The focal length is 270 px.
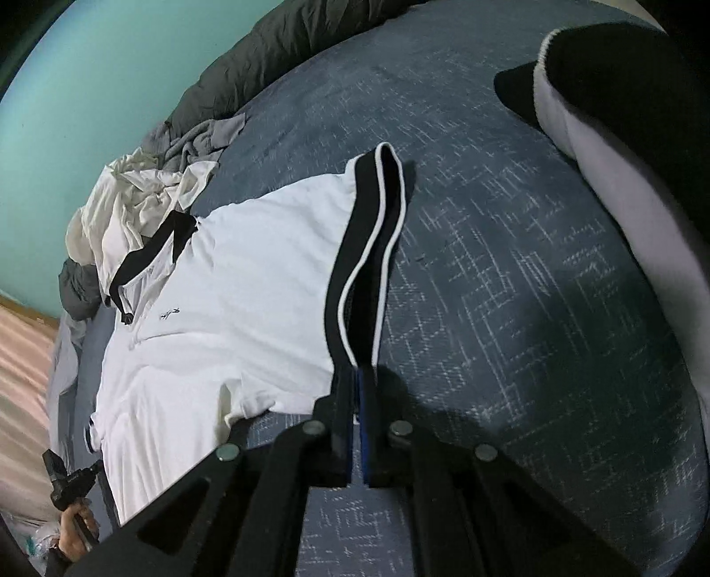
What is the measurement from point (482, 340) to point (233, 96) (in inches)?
26.80

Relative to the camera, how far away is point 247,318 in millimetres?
174

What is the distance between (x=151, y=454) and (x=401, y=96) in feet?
1.385

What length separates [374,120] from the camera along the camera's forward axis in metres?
0.206

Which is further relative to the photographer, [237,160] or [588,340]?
[237,160]

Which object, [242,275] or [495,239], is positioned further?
[242,275]

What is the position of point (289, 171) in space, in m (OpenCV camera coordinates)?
(-0.064, -0.129, 0.243)

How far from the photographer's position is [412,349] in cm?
11.5

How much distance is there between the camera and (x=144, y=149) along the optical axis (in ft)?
1.495

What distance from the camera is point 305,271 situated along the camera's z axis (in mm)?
163

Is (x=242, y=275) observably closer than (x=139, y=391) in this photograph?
Yes

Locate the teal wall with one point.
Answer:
(111, 75)

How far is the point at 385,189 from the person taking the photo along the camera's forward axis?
0.140m

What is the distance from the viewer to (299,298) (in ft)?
0.517

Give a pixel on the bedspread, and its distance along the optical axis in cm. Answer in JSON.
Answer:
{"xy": [510, 289], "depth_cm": 9.8}

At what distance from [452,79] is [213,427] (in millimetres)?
335

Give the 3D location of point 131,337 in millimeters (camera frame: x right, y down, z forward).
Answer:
(-337, 53, 312)

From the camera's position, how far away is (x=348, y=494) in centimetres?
10.3

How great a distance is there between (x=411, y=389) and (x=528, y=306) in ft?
0.192

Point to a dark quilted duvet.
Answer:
[289,40]
